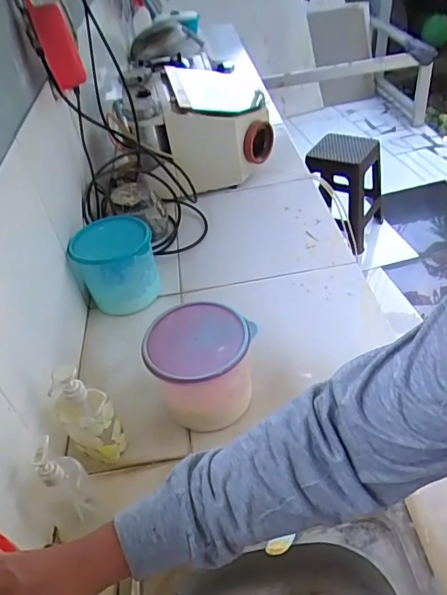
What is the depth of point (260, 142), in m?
1.300
